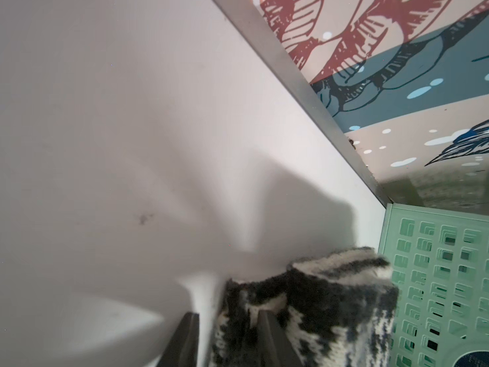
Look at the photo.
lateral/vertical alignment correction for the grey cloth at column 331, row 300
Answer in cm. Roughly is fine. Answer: Roughly 4 cm to the right and 1 cm up.
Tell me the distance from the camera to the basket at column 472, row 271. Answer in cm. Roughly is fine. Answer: Somewhere near 26 cm.
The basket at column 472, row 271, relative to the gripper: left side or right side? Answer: Confirmed: right.
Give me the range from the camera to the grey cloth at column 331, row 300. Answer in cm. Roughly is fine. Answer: I'd say 9 cm.
